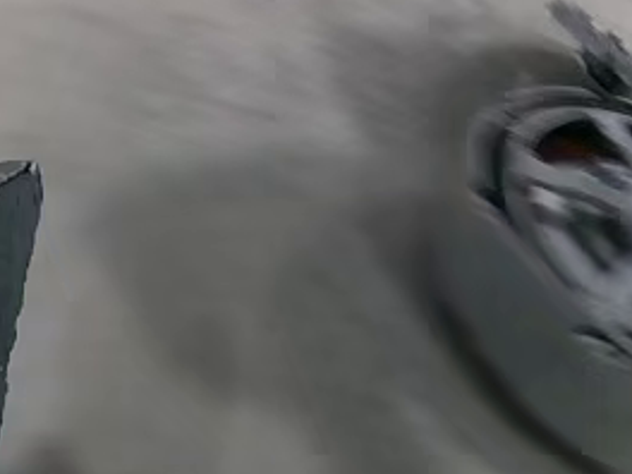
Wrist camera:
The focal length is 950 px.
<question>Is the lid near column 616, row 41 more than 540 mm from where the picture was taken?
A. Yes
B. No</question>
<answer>B. No</answer>
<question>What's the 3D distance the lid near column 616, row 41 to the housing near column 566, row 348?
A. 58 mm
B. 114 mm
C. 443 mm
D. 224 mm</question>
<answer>B. 114 mm</answer>
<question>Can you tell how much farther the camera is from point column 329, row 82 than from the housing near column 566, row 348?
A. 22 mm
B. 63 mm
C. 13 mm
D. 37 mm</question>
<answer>B. 63 mm</answer>
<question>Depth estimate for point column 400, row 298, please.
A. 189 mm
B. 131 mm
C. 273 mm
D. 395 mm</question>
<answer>A. 189 mm</answer>
